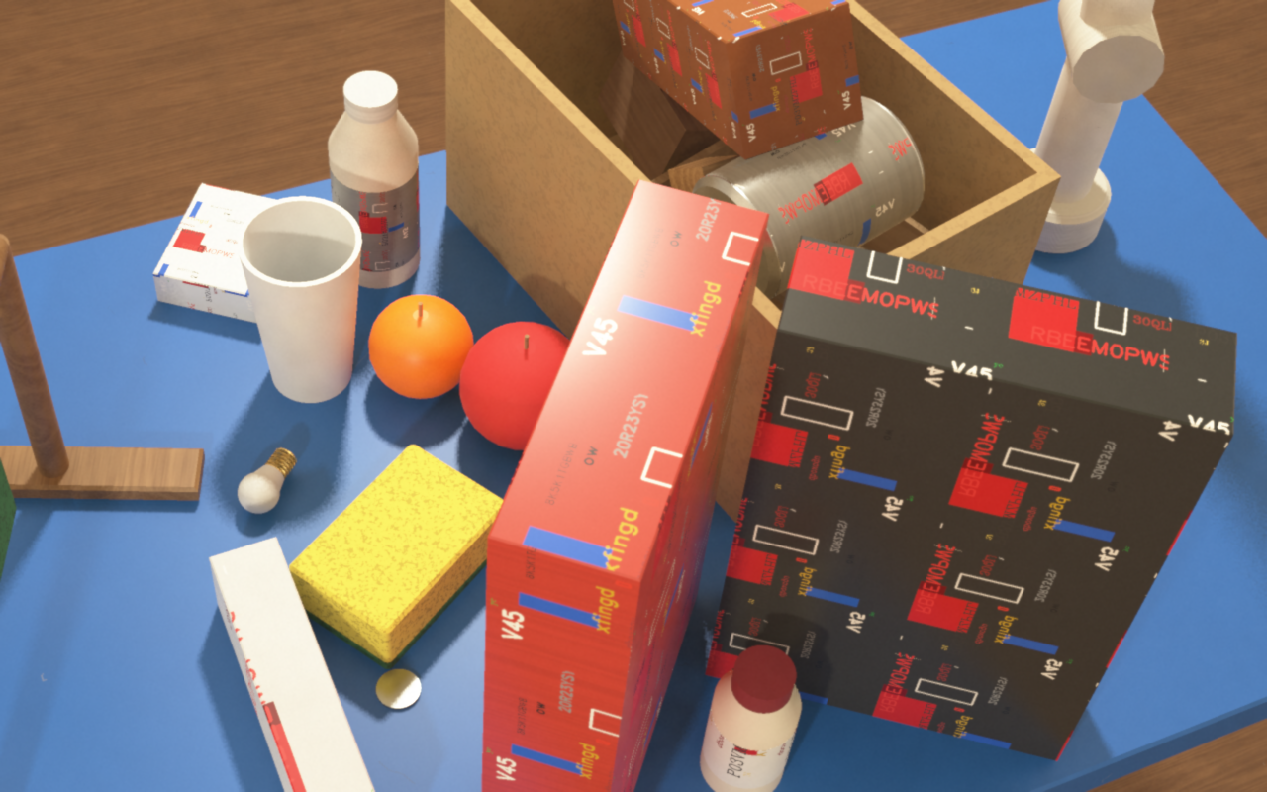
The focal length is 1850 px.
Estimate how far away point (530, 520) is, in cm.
67.8
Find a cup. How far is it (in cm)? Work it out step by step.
Pixel: (304, 311)
Edge pixels: (298, 197), (298, 401)
Size in the image = 401 − 197 = 204 px
Physical size ≈ 12.2 cm
Depth = focal length × physical size ÷ size in the image = 1850 × 12.2 ÷ 204 = 110.6 cm
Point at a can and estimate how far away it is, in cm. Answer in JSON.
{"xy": [826, 188], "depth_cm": 96.7}
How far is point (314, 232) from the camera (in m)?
1.045
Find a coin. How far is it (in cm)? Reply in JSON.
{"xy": [398, 689], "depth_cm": 96.8}
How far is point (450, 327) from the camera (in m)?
1.060
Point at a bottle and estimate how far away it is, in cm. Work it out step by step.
Pixel: (377, 178)
Edge pixels: (331, 182), (418, 176)
Size in the image = √((418 − 331)² + (182 − 176)²) = 87 px
Physical size ≈ 5.0 cm
Depth = focal length × physical size ÷ size in the image = 1850 × 5.0 ÷ 87 = 106.3 cm
